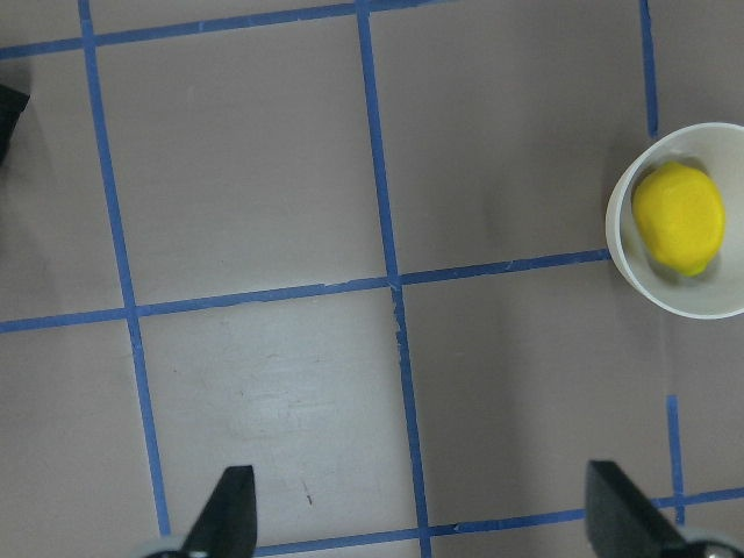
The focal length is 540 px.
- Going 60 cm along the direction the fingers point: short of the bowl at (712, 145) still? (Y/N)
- N
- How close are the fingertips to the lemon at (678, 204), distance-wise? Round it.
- ~15 in
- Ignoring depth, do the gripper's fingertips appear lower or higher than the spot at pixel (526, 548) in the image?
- higher
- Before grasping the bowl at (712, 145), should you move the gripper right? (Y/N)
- Y
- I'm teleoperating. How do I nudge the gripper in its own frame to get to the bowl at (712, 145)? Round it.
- 10 in right, 5 in up, 12 in forward
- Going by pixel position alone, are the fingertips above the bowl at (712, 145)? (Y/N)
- N
